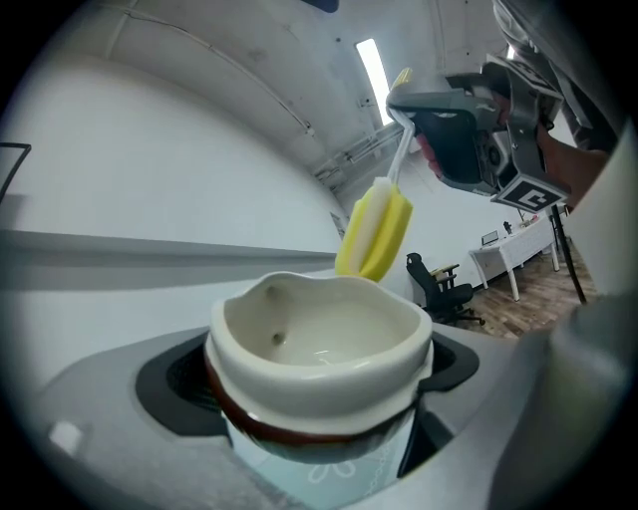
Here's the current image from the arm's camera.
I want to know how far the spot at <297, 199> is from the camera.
172.5 centimeters
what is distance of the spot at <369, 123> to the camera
196.2 centimeters
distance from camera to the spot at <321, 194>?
263.7 centimeters
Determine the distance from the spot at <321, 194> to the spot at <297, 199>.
104.9 centimeters
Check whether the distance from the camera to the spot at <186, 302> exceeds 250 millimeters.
yep
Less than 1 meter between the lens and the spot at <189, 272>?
yep
